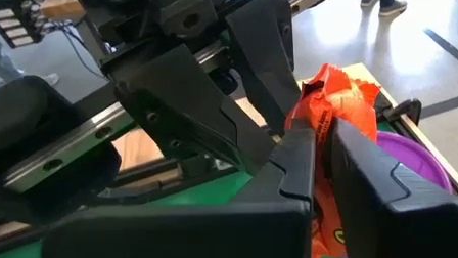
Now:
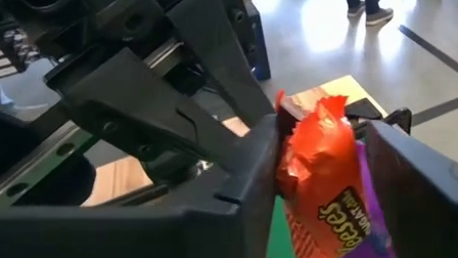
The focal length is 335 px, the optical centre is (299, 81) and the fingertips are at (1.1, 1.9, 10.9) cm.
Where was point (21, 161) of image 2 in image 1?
[62, 138]
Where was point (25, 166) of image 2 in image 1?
[64, 143]
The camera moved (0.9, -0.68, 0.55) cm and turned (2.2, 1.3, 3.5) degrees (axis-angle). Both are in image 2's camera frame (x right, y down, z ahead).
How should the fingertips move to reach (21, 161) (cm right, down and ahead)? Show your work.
Match in image 1: (62, 138)
Lens distortion: small
Corrected for the turn = (62, 138) rotated by (-2.2, -1.3, -3.5) degrees = (53, 167)
Parallax in x = 53 - 21 = 32 px
Pixels from centre = 53 - 299 = -246 px
Depth = (focal length * move right - pixels from centre * move ahead) / parallax = (335 * 0.9 - (-246) * 0.55) / 32 = (301.5 - (-135.3)) / 32 = 436.8 / 32 = 13.7 cm
Right of the camera = (x - centre x) * depth / focal length = (21 - 299) * 13.7 / 335 = -11.4 cm
Down from the camera = (y - centre y) * depth / focal length = (161 - 81) * 13.7 / 335 = 3.3 cm
Offset = (right, down, depth) - fingertips = (-11.4, 3.3, 13.7) - (1.1, 1.9, 10.9) = (-12.5, 1.4, 2.8) cm
Between the fingers? no
